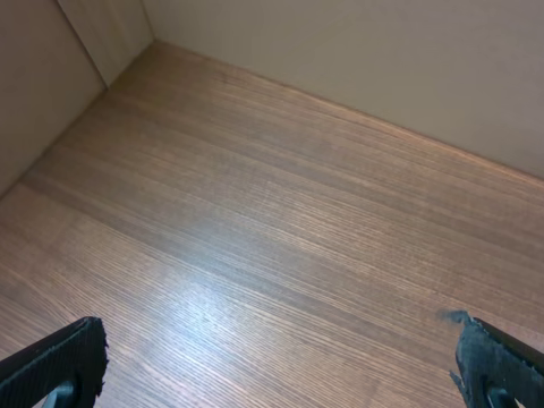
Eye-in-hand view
nearest pick (the point at (326, 32), the point at (25, 367)): The point at (25, 367)
the point at (232, 345) distance from lens: 35.5 cm
the point at (444, 186) z-depth: 41.6 cm
